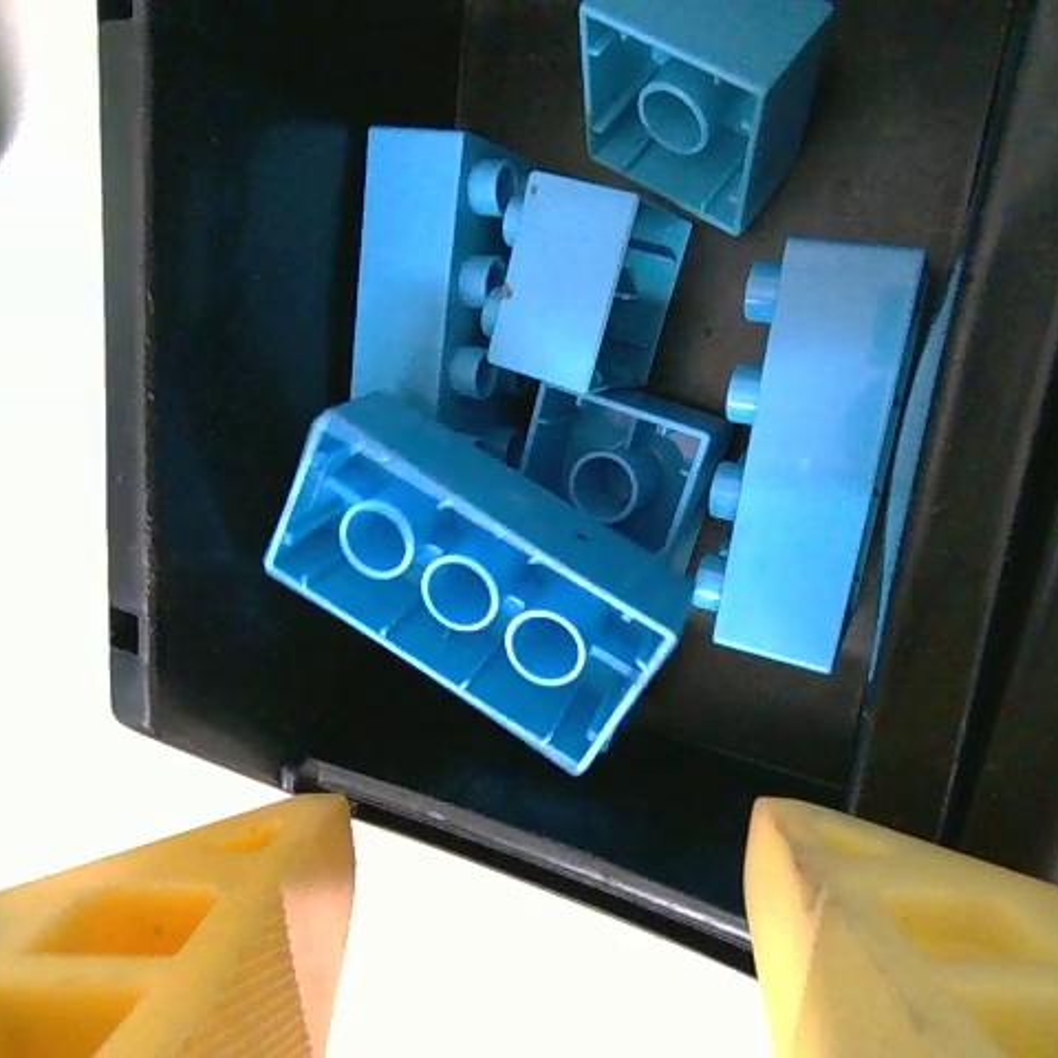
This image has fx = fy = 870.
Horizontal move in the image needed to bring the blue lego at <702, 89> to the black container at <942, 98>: right.
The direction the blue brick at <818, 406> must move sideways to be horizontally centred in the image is left.
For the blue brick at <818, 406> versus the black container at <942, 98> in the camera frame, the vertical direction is down.
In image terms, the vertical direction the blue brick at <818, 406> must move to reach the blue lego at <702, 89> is up.
